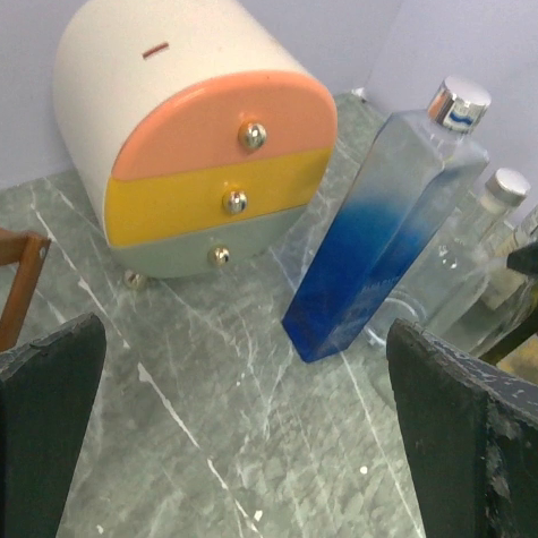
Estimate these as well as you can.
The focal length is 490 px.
**Does a 4 cm opening suffice to grasp the bottle @ (423, 164) across its width?**
no

**Could you estimate how far the bottle @ (423, 164) is from the camera, in centimeters? Just the number.**
32.8

